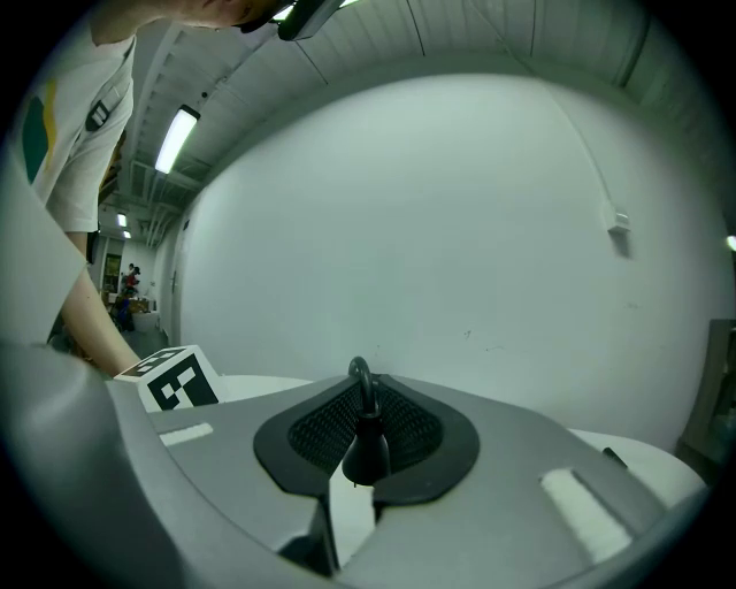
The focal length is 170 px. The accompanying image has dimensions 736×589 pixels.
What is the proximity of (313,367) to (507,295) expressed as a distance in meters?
0.630

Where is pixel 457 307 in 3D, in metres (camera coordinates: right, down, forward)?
(0.223, 0.041, 0.417)

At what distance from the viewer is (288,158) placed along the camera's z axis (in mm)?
749

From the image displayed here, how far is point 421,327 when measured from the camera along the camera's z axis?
447 mm

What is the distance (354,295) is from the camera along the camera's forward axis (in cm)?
52.6

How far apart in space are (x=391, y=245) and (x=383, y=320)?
0.716ft

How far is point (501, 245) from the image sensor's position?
1.256 ft

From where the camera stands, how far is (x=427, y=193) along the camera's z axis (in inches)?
18.38

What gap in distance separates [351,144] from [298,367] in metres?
0.916

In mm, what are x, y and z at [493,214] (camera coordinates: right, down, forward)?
(338, -212, 393)

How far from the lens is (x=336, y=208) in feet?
1.916

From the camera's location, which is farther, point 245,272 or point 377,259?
point 245,272

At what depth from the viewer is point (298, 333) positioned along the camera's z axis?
597 millimetres

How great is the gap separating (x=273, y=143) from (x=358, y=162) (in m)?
0.828

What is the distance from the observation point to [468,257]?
415 millimetres

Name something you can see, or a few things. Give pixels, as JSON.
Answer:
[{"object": "black plug", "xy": [363, 443]}]

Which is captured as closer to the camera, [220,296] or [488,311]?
[488,311]

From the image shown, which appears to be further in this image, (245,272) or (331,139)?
(245,272)
